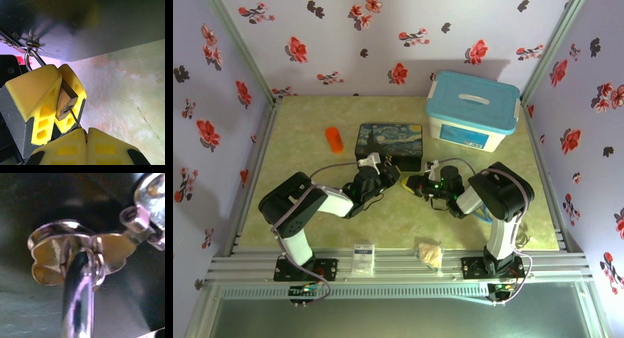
Query: distance camera the spot at (70, 321)
I need it in centimeters. Round it. Just the number.
Result: 6
Query: What's the distance from my viewpoint to the metal latch @ (65, 249) (centimeters)? Round it. Just the number.
Result: 7
Query: From this vantage point, how far off is the spot at (162, 220) (centimeters)? Round it. Just the number.
Result: 7
Query: Now find how far the spot at (131, 193) is from the metal latch @ (65, 249). I need it in centimeters. Round it. Just the number.
Result: 2
Query: how far apart the spot at (59, 233) and the spot at (67, 316)
I need it in centimeters. Round it. Just the number.
Result: 2
Query: Would the spot at (59, 233) be more than 4cm from the camera in this shot?
Result: Yes
Query: Tell me if the spot at (131, 193) is beyond 4cm from the camera.
Result: Yes
Query: The spot at (72, 320) is how far from the camera (centimeters)? Round it. Just the number.
Result: 6
